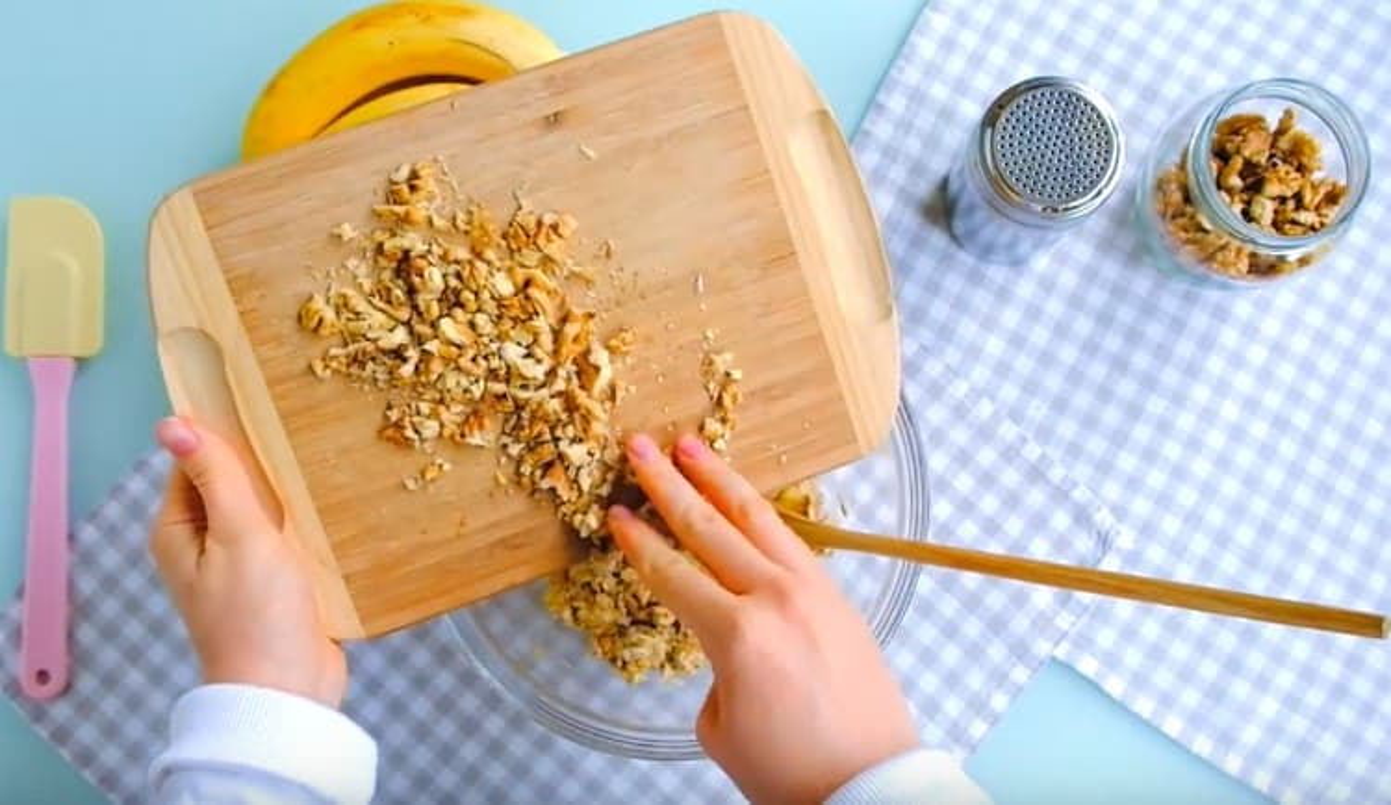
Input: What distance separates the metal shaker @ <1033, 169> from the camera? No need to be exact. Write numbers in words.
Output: ninety-six centimetres
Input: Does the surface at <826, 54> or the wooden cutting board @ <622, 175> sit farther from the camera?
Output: the surface at <826, 54>
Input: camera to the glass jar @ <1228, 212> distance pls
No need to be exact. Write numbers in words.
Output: ninety-five centimetres
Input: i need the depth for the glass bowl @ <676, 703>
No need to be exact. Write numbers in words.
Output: ninety-five centimetres
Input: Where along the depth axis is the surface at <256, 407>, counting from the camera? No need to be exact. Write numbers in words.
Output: eighty-six centimetres
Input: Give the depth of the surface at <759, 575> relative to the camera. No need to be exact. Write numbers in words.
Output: eighty-five centimetres
